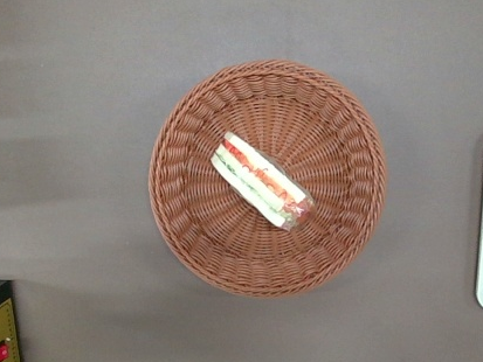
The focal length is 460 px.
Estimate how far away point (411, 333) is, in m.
0.67
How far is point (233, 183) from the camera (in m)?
0.54
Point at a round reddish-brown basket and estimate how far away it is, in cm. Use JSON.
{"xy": [287, 108], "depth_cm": 58.0}
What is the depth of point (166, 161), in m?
0.56
